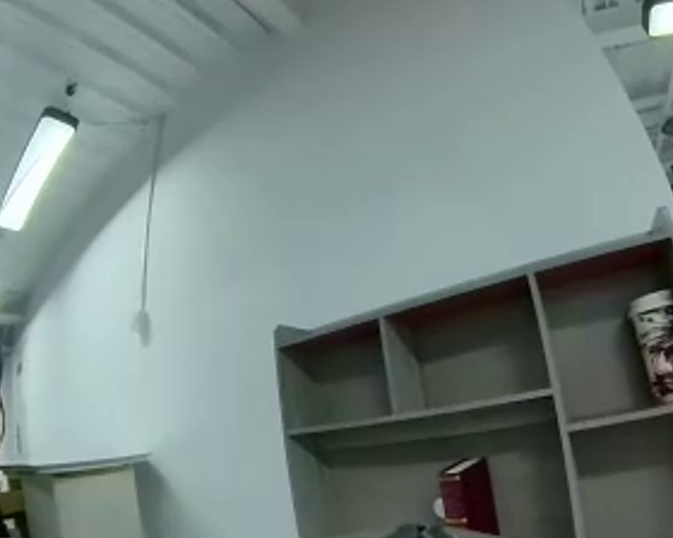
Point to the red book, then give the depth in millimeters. (465,493), 506 mm
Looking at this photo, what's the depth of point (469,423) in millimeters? 647 mm.
